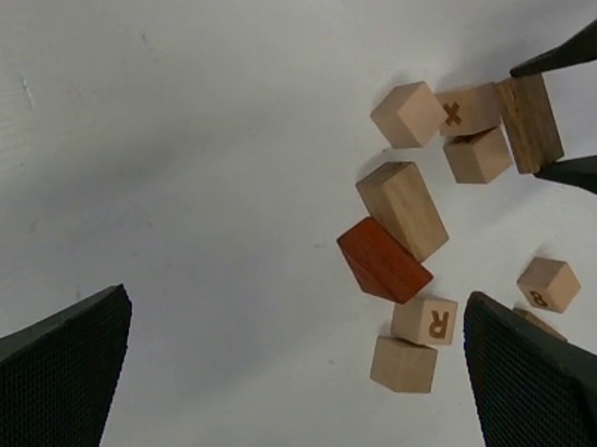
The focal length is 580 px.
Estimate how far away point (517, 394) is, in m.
0.108
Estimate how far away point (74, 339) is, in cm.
11.6
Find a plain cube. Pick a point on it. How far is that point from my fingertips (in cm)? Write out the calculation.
Where the fingertips would meet: pixel (293, 299), depth ≈ 14.9 cm
Plain cube: pixel (409, 116), depth ≈ 35.5 cm
Forward = object depth - fingertip depth = 35.5 - 14.9 = 20.6 cm
Right of the fingertips ≈ 6.3 cm
Down from the fingertips ≈ -8.7 cm
Total distance = √(forward² + right² + down²) = √(20.6² + 6.3² + (-8.7)²) = 23.2 cm
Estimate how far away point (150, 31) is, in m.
0.302
